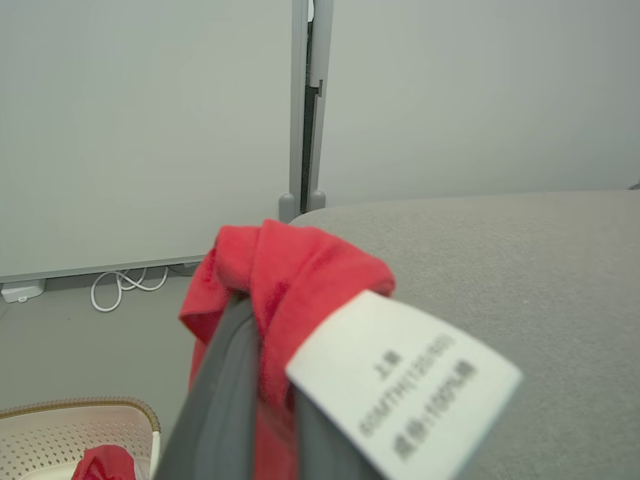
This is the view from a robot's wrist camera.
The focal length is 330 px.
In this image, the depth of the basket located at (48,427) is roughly 422 millimetres.
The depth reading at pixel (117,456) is 426 millimetres.
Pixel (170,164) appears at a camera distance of 679 millimetres.
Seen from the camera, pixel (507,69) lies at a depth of 758 millimetres.
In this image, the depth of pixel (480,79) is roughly 756 millimetres.
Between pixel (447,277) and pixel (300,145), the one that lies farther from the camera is pixel (300,145).
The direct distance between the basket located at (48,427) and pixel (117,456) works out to 115 millimetres.
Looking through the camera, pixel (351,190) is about 850 millimetres away.
